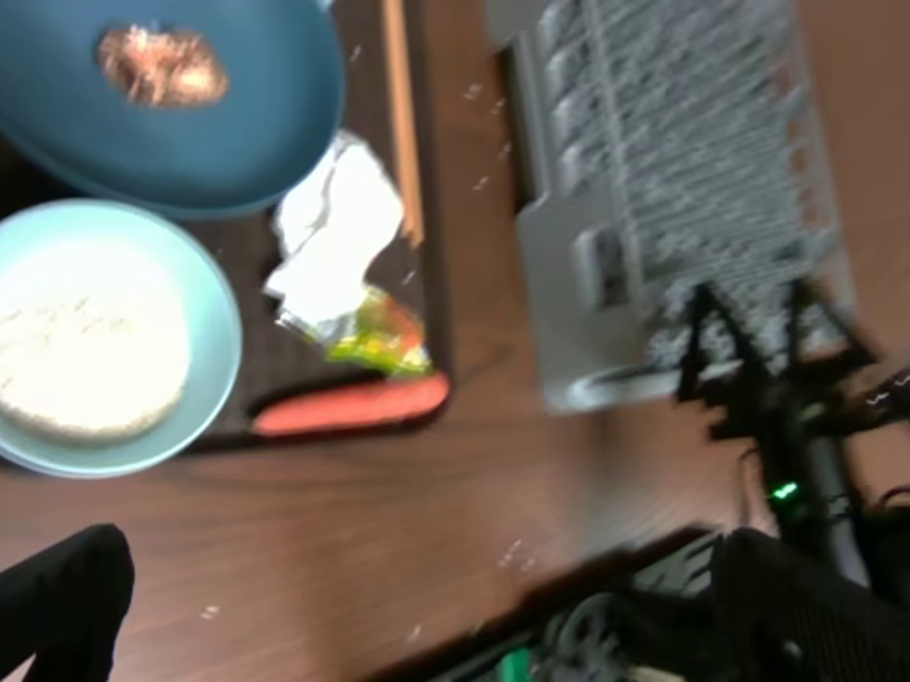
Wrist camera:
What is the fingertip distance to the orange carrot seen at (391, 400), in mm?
approximately 287 mm
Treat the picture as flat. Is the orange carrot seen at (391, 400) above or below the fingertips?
above
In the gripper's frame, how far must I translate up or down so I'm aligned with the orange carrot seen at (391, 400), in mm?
down 128 mm
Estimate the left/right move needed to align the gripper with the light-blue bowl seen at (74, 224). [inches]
left 6.2 in
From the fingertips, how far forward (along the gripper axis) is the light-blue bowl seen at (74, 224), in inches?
approximately 7.9 in
